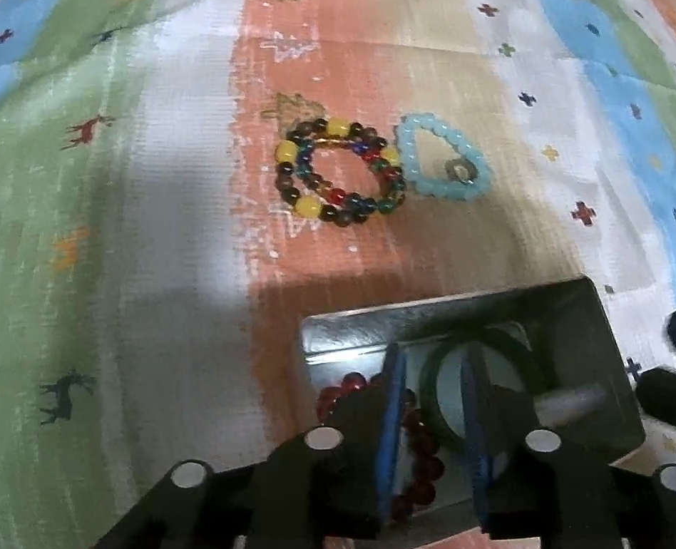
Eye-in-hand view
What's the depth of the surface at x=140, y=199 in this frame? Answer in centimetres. roughly 23.2 cm
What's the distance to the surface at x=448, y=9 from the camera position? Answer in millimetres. roughly 342 mm
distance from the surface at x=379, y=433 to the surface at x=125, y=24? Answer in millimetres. roughly 336 mm
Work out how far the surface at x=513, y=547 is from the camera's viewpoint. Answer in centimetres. roughly 18.4 cm
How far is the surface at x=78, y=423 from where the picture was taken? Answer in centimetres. roughly 17.7 cm
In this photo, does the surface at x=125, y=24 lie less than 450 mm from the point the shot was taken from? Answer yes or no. yes
